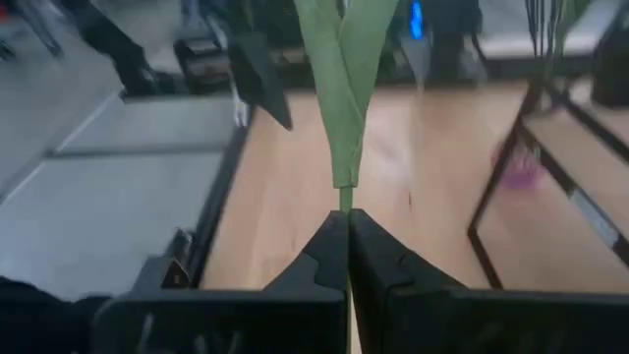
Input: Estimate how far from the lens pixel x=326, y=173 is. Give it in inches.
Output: 17.1 in
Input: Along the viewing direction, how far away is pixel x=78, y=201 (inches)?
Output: 61.9 in
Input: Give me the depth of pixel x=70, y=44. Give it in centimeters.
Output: 314.7 cm
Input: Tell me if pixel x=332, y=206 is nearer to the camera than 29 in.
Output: Yes
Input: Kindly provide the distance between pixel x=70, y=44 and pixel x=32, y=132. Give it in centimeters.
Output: 154.7 cm
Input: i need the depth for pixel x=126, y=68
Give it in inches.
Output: 23.4 in
